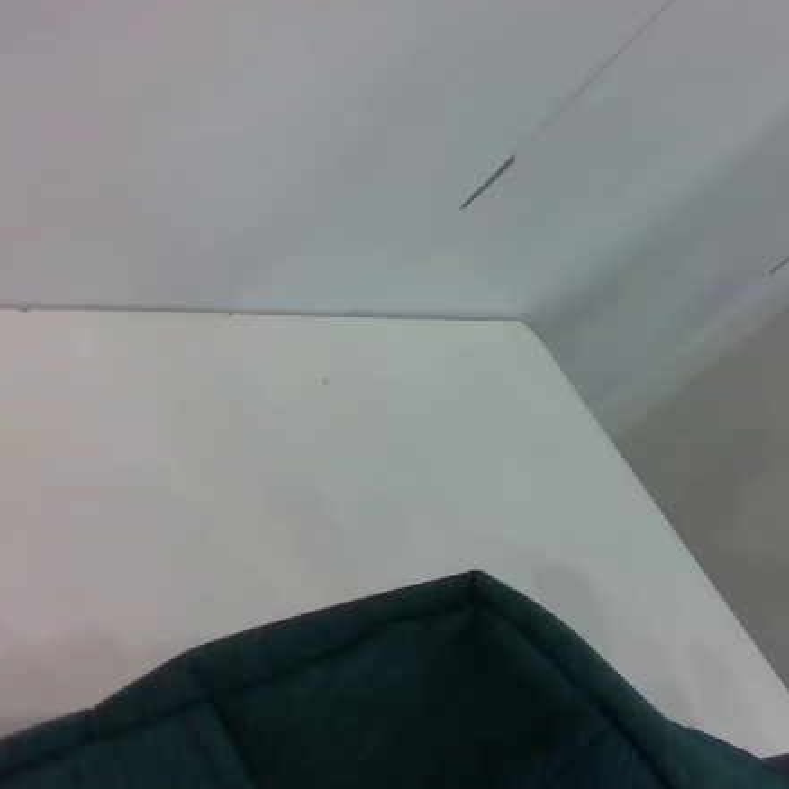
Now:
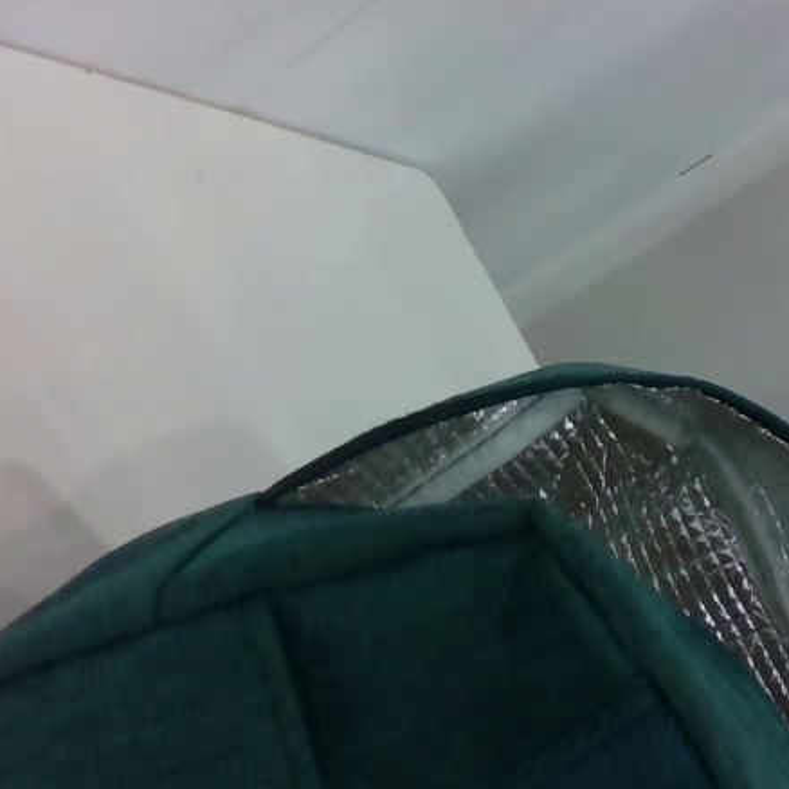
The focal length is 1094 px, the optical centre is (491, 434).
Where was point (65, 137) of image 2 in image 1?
[216, 378]
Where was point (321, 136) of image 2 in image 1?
[424, 315]
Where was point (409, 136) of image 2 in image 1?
[501, 298]
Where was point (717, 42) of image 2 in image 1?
[777, 167]
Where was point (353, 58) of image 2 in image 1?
[443, 256]
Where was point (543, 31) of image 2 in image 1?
[607, 199]
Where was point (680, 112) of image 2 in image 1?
[754, 225]
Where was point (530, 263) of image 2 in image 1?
[634, 369]
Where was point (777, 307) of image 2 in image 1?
out of view
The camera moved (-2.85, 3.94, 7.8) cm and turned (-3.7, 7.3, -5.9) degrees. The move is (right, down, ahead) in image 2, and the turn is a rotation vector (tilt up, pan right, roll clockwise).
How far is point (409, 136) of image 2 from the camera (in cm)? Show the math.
Same point in image 1: (501, 298)
Lens distortion: small
With the camera's turn undone = (501, 298) rotated by (3.7, -7.3, 5.9) degrees = (379, 219)
Parallax in y = 219 − 136 = 83 px
Pixels from centre = 219 − 434 = -215 px
Depth = (focal length × move down − pixels from centre × move ahead) ÷ parallax = (1094 × 3.94 − (-215) × 7.8) ÷ 83 = (4310.36 − (-1677)) ÷ 83 = 5987.36 ÷ 83 = 72.1 cm
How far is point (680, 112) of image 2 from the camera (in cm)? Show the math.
Same point in image 1: (754, 225)
Lens distortion: small
With the camera's turn undone = (754, 225) rotated by (3.7, -7.3, 5.9) degrees = (636, 178)
Parallax in y = 178 − 112 = 66 px
Pixels from centre = 178 − 434 = -256 px
Depth = (focal length × move down − pixels from centre × move ahead) ÷ parallax = (1094 × 3.94 − (-256) × 7.8) ÷ 66 = (4310.36 − (-1996.8)) ÷ 66 = 6307.16 ÷ 66 = 95.6 cm
